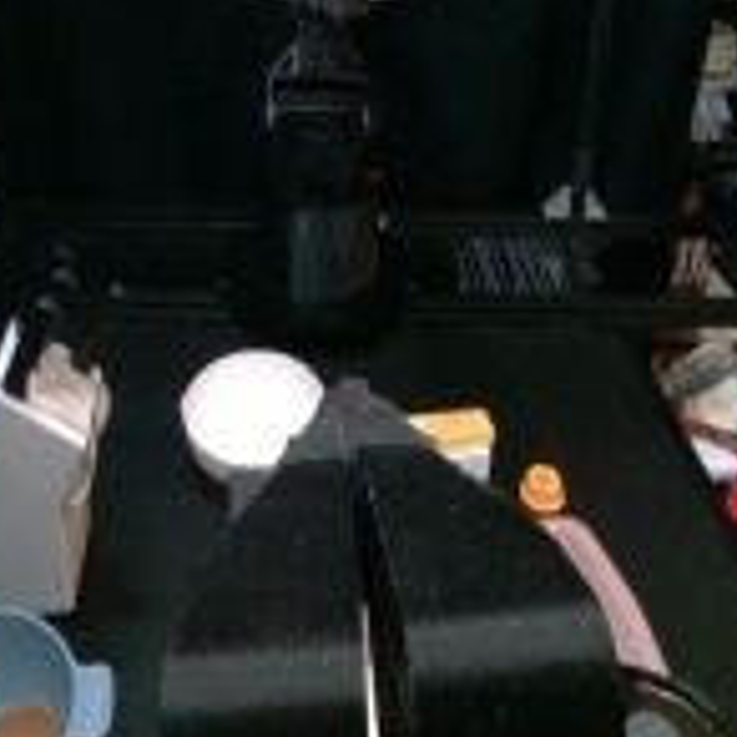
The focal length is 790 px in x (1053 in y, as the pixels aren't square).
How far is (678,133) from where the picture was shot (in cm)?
94.9

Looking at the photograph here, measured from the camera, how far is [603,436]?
0.679 metres

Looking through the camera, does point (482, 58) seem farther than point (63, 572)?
Yes

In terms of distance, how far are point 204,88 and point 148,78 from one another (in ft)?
0.214

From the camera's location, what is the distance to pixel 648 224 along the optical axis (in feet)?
3.116

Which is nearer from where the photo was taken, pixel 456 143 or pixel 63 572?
pixel 63 572

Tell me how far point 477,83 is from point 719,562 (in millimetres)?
508

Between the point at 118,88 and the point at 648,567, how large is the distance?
690 millimetres

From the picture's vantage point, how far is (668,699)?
404mm

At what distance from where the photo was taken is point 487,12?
89.6 cm

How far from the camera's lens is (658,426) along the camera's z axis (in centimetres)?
69.1

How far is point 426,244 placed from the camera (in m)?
0.939

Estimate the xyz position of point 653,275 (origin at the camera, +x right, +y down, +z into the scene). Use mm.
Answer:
(364, -91, 1025)

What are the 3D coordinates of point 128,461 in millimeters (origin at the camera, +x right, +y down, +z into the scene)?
(-187, 54, 614)

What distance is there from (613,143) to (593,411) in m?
0.375

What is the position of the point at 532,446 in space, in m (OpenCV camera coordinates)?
(0.135, 0.048, 0.665)

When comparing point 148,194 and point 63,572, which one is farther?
point 148,194

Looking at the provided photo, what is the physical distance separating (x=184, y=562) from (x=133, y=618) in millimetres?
48

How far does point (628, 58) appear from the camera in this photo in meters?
0.939

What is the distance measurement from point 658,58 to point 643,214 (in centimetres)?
14.1

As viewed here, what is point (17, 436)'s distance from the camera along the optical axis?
1.516 feet
